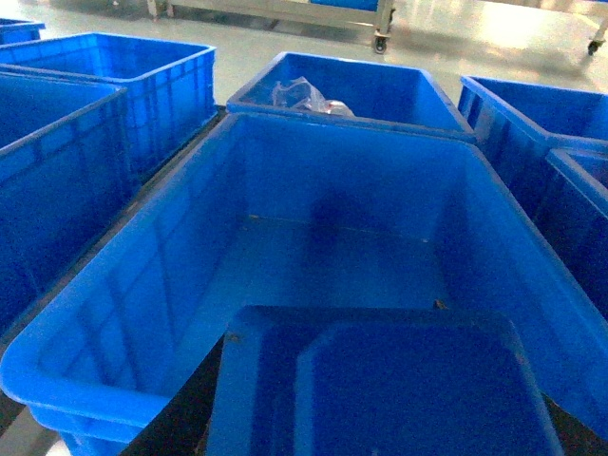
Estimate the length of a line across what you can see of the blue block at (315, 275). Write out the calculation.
Physical size ≈ 33.3 cm
Edge pixels: (73, 279), (568, 272)
Size in the image = √((568 − 73)² + (279 − 272)²) = 495 px
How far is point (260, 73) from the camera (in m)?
0.702
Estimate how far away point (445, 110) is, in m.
0.644
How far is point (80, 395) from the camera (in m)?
0.161
